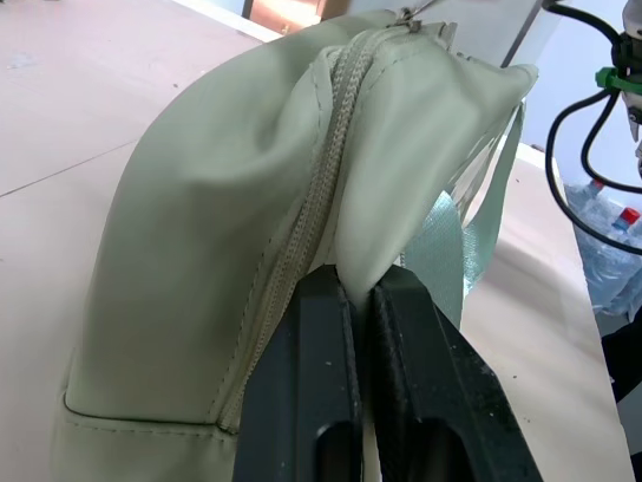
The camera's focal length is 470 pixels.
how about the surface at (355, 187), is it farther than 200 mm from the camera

No

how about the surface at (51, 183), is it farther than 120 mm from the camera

Yes

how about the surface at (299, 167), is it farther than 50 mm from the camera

Yes

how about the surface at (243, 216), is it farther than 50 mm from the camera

Yes

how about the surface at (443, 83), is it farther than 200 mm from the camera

No

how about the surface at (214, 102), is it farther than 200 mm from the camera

No

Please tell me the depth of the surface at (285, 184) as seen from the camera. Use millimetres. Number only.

95

